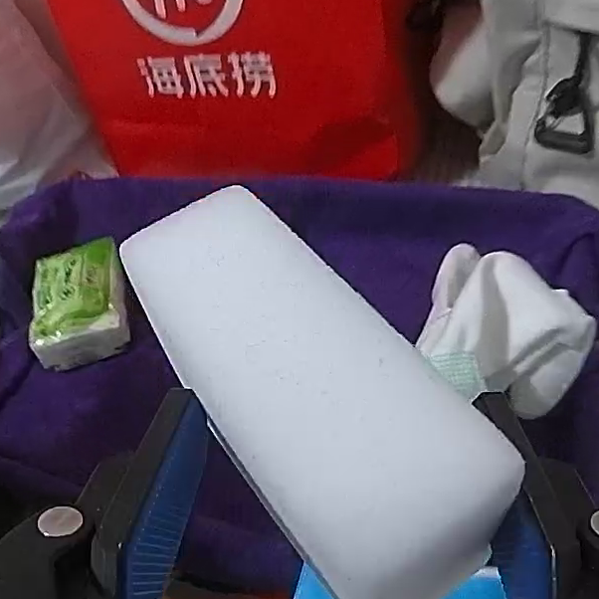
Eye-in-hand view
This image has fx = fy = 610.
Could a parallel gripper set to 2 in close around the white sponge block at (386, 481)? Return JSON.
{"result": true}
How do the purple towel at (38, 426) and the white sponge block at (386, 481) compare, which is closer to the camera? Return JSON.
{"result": "white sponge block"}
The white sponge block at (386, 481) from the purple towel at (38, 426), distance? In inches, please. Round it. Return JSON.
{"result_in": 11}
